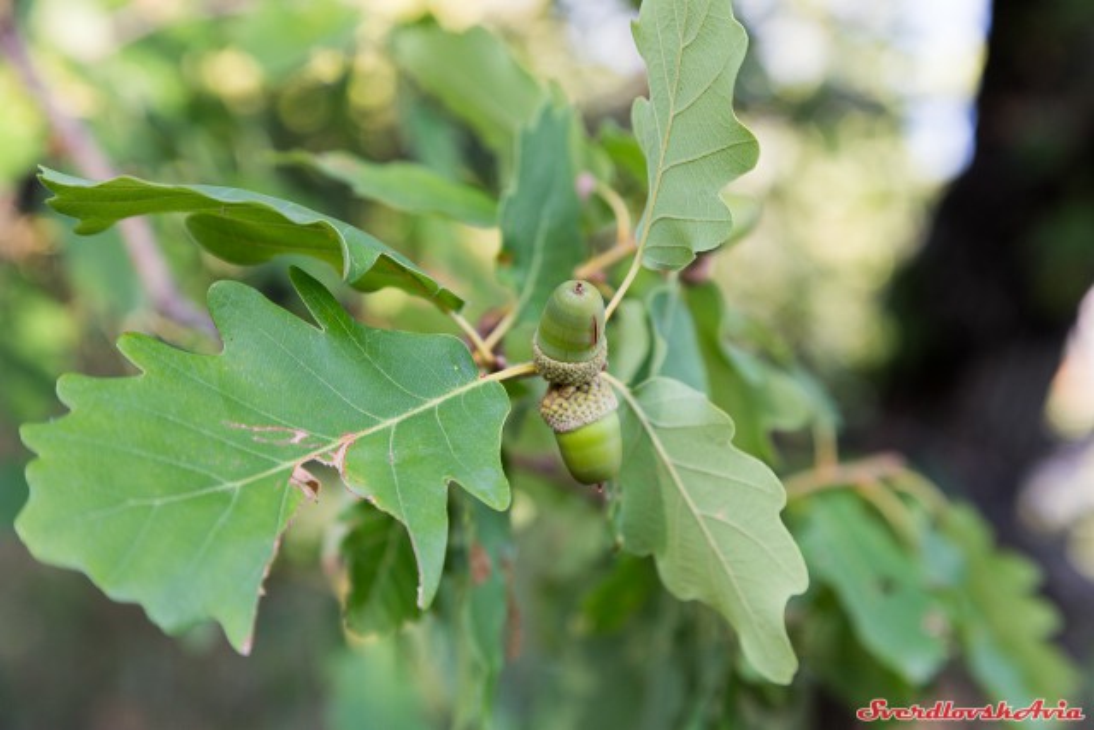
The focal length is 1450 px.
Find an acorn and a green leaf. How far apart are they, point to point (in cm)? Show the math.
Acorn: at (571, 335), depth ≈ 30.5 cm
Green leaf: at (245, 445), depth ≈ 29.1 cm
Difference across the image ≈ 6.9 cm
Depth difference = 30.5 - 29.1 = 1.4 cm
Total distance = √(difference across the image² + depth difference²) = √(6.9² + 1.4²) = 7.0 cm
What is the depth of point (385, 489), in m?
0.295
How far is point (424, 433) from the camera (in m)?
0.307
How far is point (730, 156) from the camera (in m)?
0.307
